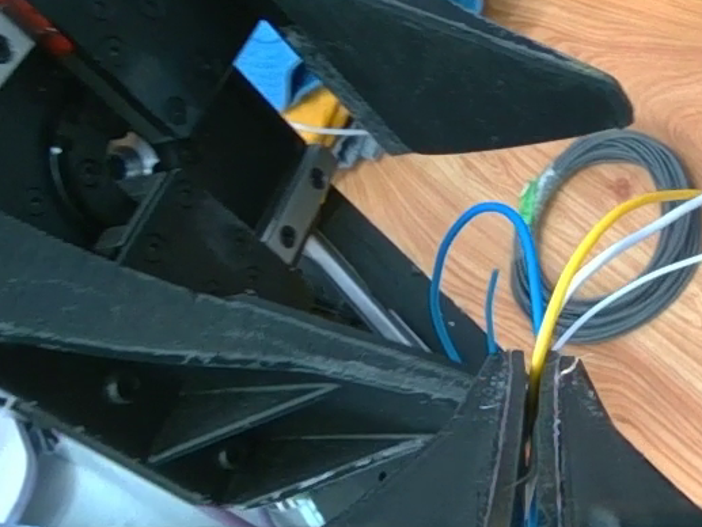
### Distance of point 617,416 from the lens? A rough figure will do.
About 44 centimetres

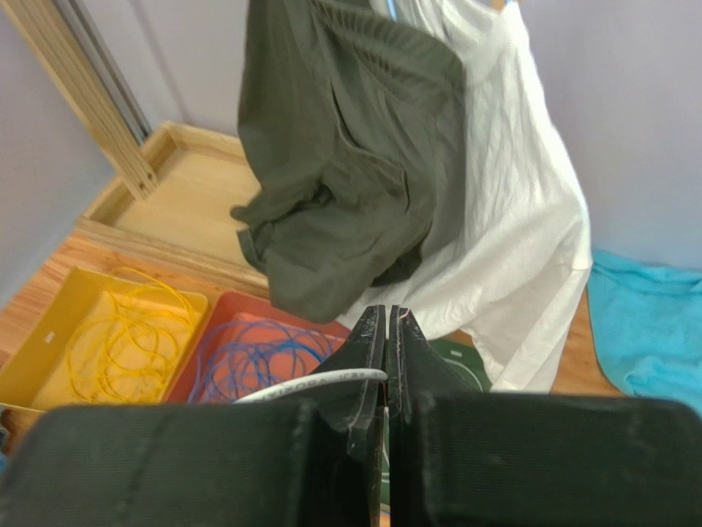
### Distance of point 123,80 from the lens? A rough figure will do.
About 81 centimetres

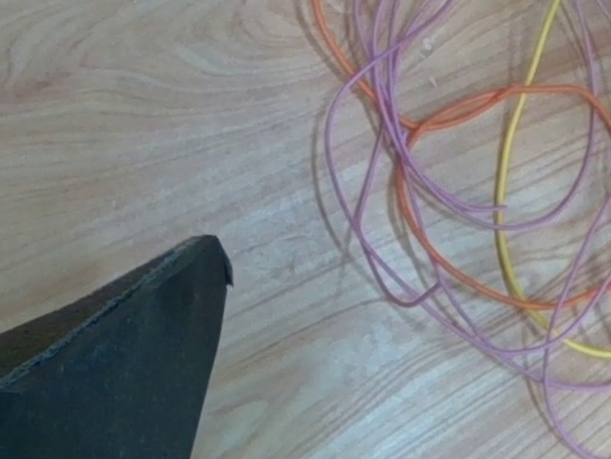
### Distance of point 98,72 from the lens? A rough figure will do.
About 21 centimetres

